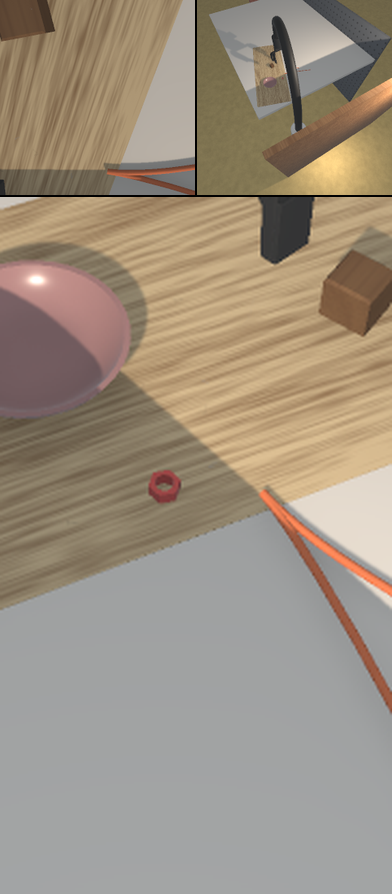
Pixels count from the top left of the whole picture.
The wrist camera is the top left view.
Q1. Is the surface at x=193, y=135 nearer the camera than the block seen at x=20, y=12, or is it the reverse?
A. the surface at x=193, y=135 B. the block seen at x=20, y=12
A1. B

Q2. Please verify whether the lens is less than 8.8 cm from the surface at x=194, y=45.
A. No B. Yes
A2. A

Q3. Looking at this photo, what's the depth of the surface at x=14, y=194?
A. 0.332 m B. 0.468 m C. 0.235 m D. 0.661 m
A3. C

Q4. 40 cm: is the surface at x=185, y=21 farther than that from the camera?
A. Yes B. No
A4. B

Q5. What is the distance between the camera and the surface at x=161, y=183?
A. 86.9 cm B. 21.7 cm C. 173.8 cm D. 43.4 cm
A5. B

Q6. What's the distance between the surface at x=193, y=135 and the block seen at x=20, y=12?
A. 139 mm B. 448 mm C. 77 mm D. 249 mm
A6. A

